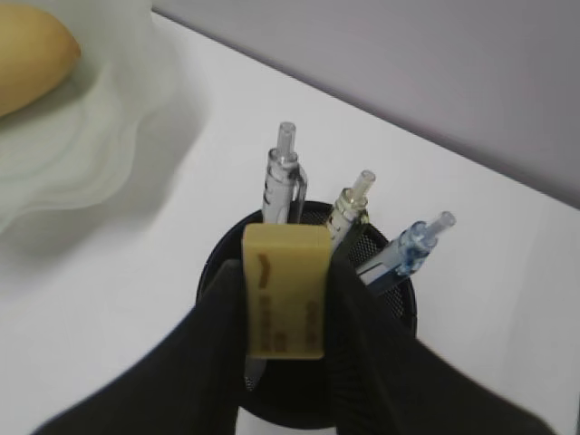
Please tell me the depth of the yellow eraser seen at 283,291 as seen from the camera. I need it in metres.
0.107

Please tell me the depth of the spot at 112,145 as seen from the camera. I need it in metres.
0.259

Please tell me the depth of the spot at 60,137 as seen from the camera. I need it in metres.
0.275

Please tell me the depth of the spot at 420,160 as seen from the camera. I need it in metres.
0.298

Please tell me the depth of the spot at 459,176 as seen from the camera. I need it in metres.
0.297

Please tell me the depth of the spot at 384,372 as seen from the camera. I need it in metres.
0.070

What is the distance between the camera and the spot at 479,24 in metres?
0.212

